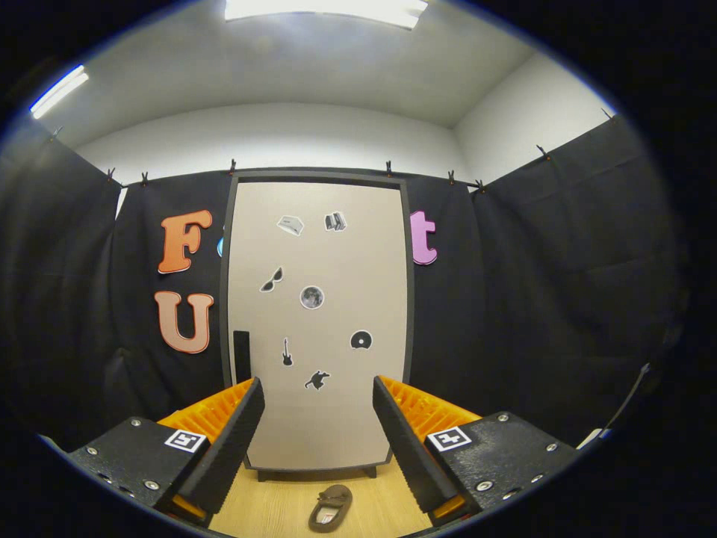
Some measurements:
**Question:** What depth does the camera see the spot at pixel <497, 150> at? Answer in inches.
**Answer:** 49.5

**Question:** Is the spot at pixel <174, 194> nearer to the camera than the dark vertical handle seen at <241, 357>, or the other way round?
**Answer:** dark vertical handle seen at <241, 357>

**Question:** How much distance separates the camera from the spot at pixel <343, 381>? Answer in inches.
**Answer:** 17.1

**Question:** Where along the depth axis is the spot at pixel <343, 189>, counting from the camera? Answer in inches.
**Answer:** 19.4

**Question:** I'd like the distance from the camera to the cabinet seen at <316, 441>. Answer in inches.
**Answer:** 15.8

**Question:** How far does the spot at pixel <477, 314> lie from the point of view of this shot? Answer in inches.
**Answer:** 42.7

